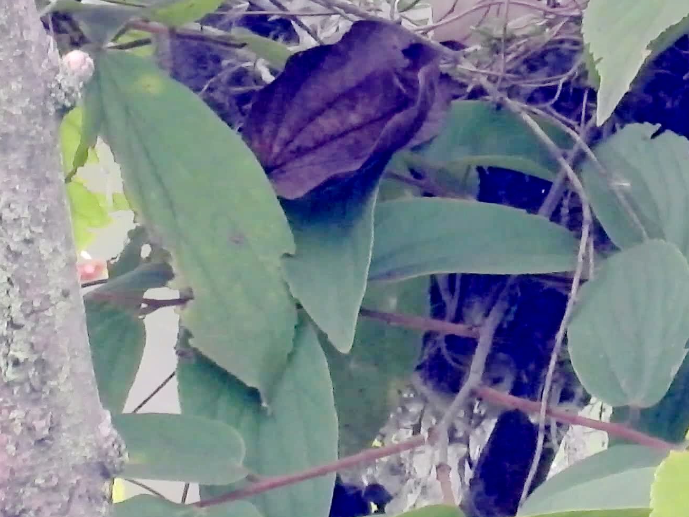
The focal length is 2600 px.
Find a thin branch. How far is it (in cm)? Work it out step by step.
Position in the image: (315, 471)
Endpoints: (194, 506), (428, 438)
Size in pixels = sqrt((428 - 194)**2 + (506 - 438)**2) = 244 px
Actual size ~ 5.2 cm
Distance = focal length * actual size / size in pixels = 2600 * 5.2 / 244 = 55.4 cm
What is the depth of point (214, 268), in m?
0.571
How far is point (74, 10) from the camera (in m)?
0.579
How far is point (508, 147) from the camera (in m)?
0.653
